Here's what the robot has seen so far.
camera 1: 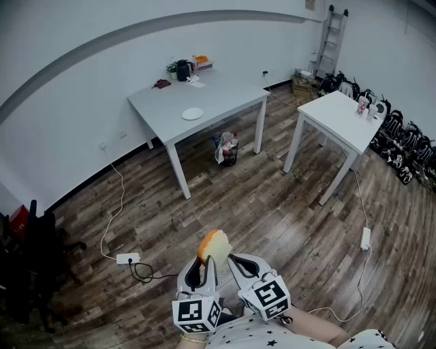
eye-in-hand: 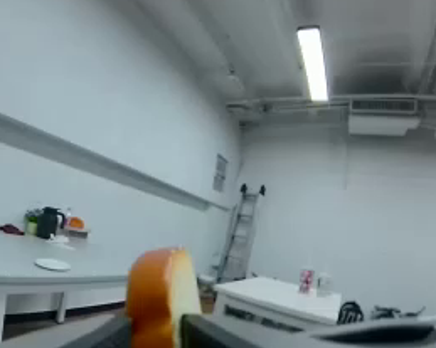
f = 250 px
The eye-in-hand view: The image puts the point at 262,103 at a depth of 12.6 feet.
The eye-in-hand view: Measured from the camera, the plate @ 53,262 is 2.8 feet away.
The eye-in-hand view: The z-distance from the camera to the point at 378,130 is 11.4 feet.
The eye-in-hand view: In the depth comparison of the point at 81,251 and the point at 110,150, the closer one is the point at 81,251.
